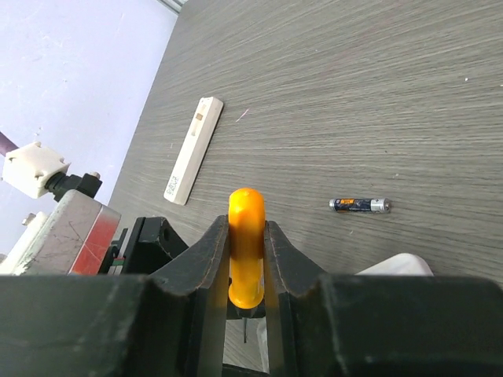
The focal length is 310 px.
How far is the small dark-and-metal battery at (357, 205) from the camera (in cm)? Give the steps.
True span ≈ 4.3 cm
Edges: (329, 205), (391, 205)
Apparent span = 391 − 329 = 62 px
Depth = focal length × true span ÷ apparent span = 310 × 4.3 ÷ 62 = 21.5 cm
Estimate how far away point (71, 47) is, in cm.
66.2
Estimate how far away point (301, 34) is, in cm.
33.5
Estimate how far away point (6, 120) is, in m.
0.613
